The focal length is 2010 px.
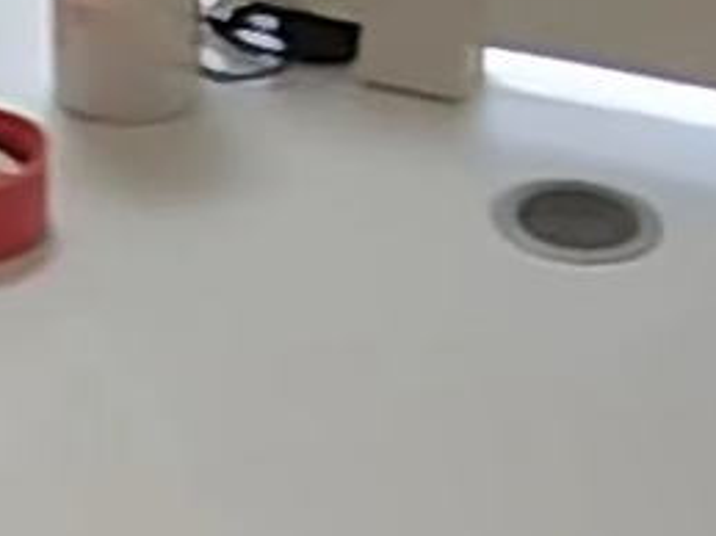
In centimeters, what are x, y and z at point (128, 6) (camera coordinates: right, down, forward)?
(-8.5, -9.7, 74.6)

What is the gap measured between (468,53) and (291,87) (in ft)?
0.24

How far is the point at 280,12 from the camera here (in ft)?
2.65

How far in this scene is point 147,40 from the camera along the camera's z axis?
0.76 metres

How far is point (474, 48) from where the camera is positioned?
31.22 inches

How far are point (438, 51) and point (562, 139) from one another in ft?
0.20

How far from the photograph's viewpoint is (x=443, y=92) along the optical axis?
0.80m

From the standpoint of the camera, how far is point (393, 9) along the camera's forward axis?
794mm

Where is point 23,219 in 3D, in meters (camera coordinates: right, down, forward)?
(-0.114, -0.017, 0.679)

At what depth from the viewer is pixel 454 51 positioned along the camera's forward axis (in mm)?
794

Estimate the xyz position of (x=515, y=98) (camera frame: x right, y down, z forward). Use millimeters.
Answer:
(62, -67, 800)

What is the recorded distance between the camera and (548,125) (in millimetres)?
787

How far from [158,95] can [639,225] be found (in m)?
0.19

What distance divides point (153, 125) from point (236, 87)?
5.1cm

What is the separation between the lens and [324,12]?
0.80 m

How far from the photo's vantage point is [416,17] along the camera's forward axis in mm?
793
